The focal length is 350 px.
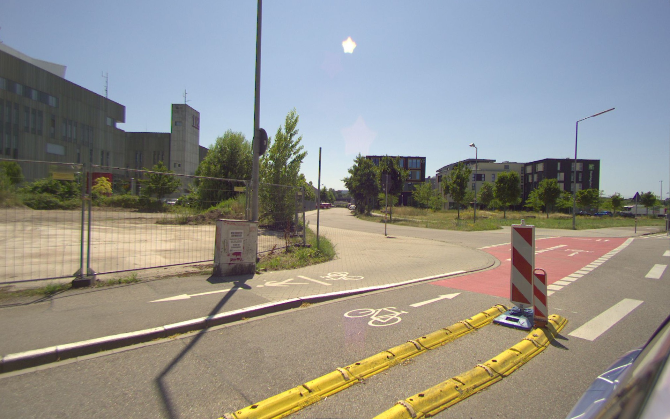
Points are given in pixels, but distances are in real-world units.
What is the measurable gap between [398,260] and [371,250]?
219cm

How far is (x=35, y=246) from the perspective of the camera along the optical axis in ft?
34.1

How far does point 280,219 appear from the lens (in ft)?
67.2

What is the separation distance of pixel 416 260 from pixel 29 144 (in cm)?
7526

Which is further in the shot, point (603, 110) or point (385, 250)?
point (603, 110)

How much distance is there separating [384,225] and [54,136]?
70.3 m

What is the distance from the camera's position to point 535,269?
894 centimetres

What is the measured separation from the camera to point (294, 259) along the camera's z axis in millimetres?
8684

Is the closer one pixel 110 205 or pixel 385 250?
pixel 385 250

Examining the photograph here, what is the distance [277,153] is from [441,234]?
10138 millimetres

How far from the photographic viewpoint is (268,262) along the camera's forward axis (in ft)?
26.4

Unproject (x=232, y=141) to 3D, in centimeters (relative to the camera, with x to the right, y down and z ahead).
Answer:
(-1035, -644, 3642)

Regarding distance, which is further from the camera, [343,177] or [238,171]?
[343,177]

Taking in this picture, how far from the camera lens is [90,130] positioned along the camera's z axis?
74937 mm

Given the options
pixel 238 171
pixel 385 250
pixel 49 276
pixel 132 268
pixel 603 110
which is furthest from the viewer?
pixel 238 171

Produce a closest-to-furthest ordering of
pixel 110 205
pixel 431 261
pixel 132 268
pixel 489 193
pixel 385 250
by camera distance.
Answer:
pixel 132 268 < pixel 431 261 < pixel 385 250 < pixel 110 205 < pixel 489 193

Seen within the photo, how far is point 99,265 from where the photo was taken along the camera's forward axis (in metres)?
7.71

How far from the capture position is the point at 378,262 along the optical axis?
9.27 m

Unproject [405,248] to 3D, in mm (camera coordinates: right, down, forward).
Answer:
(2726, 1509, 12628)

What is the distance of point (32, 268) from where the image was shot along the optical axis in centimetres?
720

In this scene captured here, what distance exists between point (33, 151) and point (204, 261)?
73.1 metres

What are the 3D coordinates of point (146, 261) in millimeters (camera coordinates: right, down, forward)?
(-4508, 1308, 8467)

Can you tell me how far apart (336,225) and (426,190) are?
48.0 m
